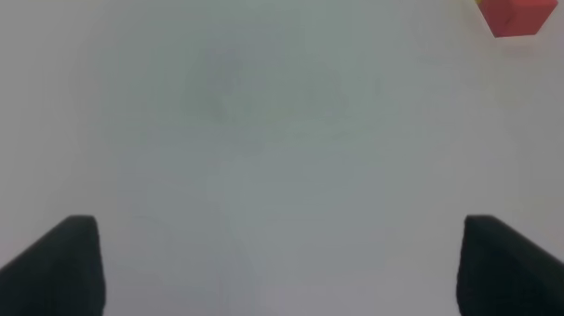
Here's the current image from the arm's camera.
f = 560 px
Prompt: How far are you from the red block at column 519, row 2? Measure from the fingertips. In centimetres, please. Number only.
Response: 40.4

